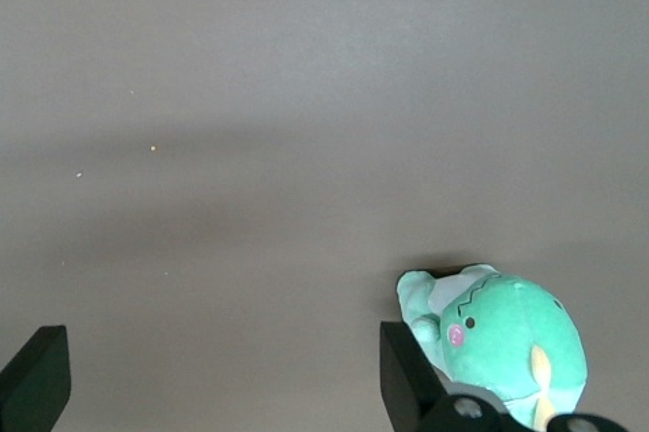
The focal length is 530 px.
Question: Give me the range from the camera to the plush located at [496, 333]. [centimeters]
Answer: Roughly 39cm.

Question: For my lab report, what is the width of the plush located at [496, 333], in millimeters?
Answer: It measures about 93mm.

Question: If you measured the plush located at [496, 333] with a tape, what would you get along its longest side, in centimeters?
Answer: About 19cm, I think.

